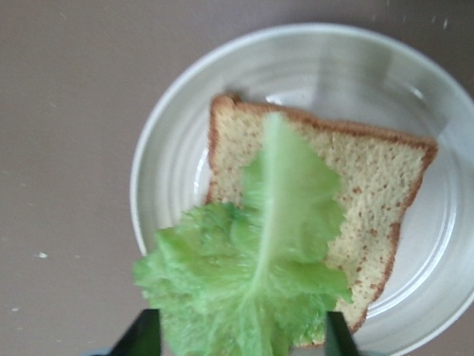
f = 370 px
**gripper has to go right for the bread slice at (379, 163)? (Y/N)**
Y

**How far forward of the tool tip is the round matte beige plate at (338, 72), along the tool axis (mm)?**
33 millimetres

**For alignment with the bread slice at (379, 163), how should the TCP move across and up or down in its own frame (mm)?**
67 millimetres to the right; 72 millimetres up

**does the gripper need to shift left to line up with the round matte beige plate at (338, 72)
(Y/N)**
N

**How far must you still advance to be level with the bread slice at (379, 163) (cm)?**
3.0 centimetres

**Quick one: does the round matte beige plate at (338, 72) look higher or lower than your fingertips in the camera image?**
higher

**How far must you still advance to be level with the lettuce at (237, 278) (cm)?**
2.9 centimetres

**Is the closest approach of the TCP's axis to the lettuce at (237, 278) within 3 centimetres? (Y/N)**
Y

